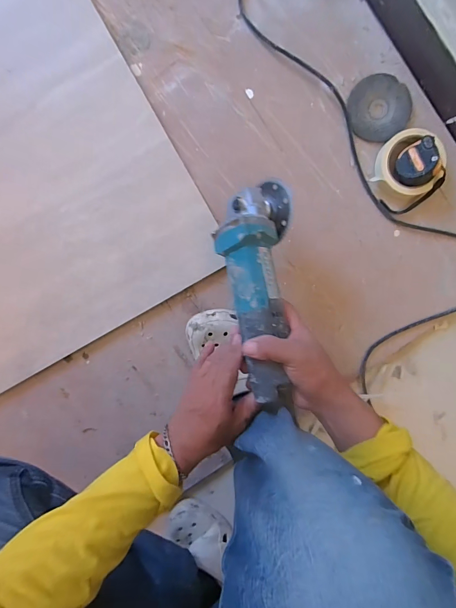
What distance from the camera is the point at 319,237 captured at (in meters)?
0.548

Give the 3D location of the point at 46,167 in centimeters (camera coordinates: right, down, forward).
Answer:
(-30.2, -22.6, 53.5)

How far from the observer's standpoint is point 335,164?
1.719ft

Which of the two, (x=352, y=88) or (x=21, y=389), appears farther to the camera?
(x=21, y=389)

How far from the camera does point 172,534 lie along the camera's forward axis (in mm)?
570

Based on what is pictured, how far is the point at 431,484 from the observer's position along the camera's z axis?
1.035 feet

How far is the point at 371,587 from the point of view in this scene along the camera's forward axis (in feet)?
0.464

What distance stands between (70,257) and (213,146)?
30.4cm

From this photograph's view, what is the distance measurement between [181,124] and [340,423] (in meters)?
0.500

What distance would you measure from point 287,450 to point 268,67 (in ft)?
1.859

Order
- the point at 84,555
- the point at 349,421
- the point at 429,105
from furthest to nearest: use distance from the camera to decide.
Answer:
the point at 429,105
the point at 349,421
the point at 84,555

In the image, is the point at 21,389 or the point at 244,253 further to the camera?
the point at 21,389

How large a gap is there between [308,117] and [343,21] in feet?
0.518

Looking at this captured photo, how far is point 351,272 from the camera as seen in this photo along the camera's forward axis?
0.552 m

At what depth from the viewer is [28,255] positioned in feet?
1.790

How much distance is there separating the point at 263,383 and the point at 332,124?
42.9cm

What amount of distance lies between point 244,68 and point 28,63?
34.7 cm

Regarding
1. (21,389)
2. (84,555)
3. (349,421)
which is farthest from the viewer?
(21,389)

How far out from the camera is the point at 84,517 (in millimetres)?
299

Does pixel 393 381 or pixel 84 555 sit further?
pixel 393 381

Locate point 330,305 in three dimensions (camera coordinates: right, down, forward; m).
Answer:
(0.177, 0.002, 0.558)

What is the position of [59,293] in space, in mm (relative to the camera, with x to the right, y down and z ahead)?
(-287, -17, 552)

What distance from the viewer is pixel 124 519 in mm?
314
